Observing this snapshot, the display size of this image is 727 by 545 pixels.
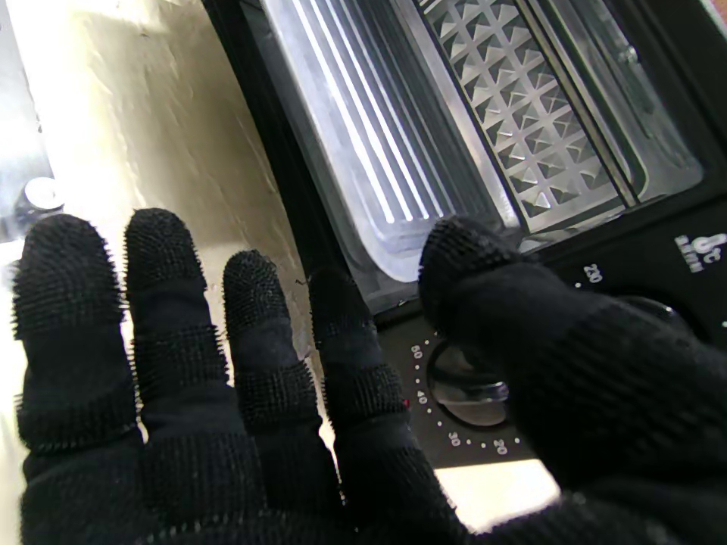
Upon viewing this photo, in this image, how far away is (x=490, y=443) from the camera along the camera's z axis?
6.80 inches

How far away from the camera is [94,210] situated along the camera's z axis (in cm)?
16.0

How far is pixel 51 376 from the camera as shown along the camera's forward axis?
0.064 meters

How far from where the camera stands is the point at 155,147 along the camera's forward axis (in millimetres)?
193

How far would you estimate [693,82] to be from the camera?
133 mm

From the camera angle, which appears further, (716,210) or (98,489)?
(716,210)

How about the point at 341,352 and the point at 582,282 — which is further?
the point at 582,282

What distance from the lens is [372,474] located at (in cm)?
9.4

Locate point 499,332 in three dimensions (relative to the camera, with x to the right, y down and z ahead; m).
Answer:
(0.021, 0.009, 0.067)

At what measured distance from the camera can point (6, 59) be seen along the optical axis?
15.4 centimetres

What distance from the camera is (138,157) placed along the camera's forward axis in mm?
184

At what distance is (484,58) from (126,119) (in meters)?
0.266

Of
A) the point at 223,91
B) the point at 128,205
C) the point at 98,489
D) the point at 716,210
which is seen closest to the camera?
the point at 98,489

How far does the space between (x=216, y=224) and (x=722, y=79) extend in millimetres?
199

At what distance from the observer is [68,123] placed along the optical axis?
164mm

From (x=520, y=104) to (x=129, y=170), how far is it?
27.1cm

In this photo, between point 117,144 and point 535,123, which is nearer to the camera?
point 117,144

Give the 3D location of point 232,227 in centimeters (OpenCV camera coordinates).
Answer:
(-6.8, -2.3, 21.1)

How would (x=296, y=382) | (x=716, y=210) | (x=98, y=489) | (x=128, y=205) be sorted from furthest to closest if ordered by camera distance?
(x=128, y=205)
(x=716, y=210)
(x=296, y=382)
(x=98, y=489)

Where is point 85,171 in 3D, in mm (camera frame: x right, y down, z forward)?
(-115, -42, 162)

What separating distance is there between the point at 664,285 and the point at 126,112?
0.227m

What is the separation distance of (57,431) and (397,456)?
0.069 m
